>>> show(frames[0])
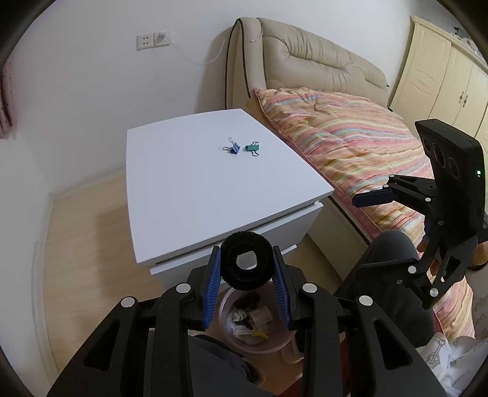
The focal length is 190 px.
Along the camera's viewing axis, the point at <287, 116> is 67 centimetres out.
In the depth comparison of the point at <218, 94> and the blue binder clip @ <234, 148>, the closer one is the blue binder clip @ <234, 148>.
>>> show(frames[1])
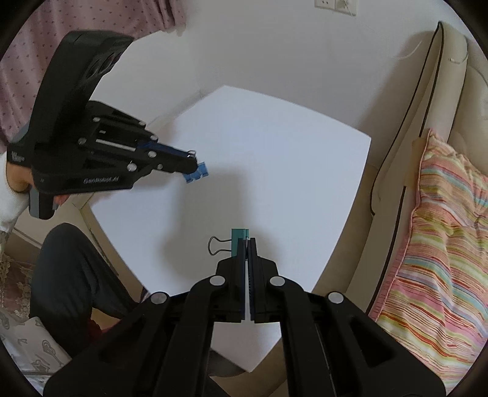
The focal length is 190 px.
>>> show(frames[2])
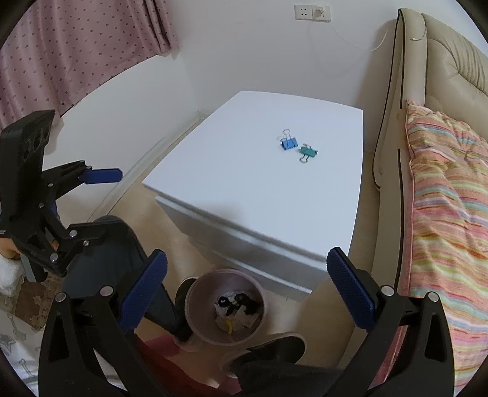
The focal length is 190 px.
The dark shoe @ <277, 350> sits 43 centimetres from the camera.
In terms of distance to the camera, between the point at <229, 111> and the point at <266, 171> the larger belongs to the point at <229, 111>.
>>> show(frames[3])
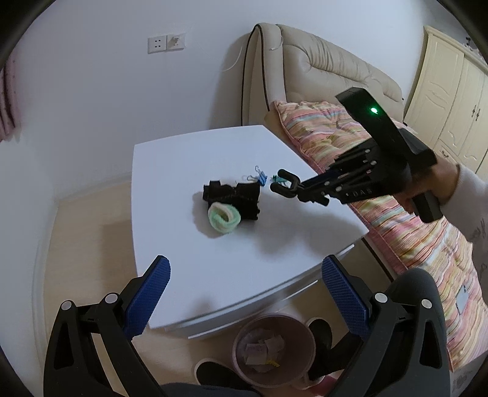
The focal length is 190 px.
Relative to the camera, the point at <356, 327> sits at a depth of 6 centimetres.
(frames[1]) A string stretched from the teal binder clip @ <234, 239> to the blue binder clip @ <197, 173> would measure 9 centimetres.
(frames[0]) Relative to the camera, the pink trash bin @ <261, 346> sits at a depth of 47 centimetres.
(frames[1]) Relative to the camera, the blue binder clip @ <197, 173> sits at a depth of 19 centimetres.
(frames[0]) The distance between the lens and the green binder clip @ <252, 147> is 37 centimetres.
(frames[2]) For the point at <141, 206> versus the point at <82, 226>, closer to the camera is the point at <82, 226>.
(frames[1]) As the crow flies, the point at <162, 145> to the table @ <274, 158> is 15 centimetres.
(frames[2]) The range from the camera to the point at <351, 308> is 7 centimetres.
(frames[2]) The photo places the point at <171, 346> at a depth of 48 centimetres.
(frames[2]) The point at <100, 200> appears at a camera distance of 92 centimetres.
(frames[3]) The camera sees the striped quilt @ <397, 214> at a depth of 41 centimetres.
